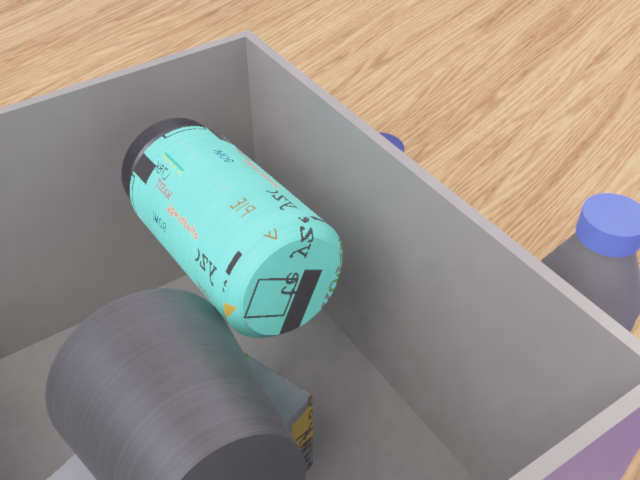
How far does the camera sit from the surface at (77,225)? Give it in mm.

434 millimetres

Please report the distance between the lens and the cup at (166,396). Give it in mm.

257 millimetres

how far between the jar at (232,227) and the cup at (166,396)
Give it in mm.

84 millimetres

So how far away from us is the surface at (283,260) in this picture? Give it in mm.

308 millimetres

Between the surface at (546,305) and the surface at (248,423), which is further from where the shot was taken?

the surface at (546,305)

